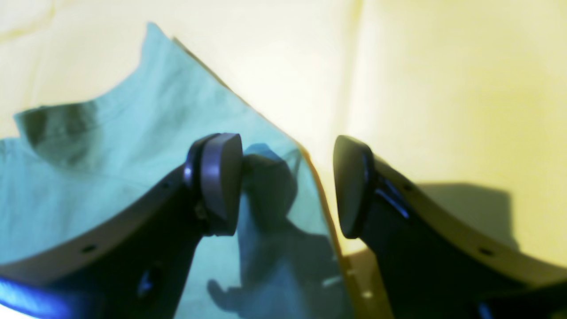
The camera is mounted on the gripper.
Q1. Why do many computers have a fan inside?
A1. The fan moves air to keep the parts from getting too hot.

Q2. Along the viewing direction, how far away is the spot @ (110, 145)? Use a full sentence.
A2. From the viewpoint of this photo, the spot @ (110, 145) is 16.9 centimeters away.

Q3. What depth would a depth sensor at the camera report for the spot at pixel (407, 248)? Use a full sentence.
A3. In camera coordinates, the spot at pixel (407, 248) has a depth of 6.9 centimeters.

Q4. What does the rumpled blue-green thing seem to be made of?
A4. Fabric

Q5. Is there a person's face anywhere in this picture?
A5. No, there isn't.

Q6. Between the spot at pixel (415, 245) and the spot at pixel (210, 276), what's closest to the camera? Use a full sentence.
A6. Comparing the spot at pixel (415, 245) and the spot at pixel (210, 276), the smaller distance from the camera belongs to the spot at pixel (415, 245).

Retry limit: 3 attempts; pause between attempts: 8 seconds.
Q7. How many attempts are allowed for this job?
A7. 3 attempts

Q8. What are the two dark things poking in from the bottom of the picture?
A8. They look like the two fingers of a gripper.

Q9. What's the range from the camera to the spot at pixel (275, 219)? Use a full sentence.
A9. The distance from the camera to the spot at pixel (275, 219) is 13.5 centimeters.

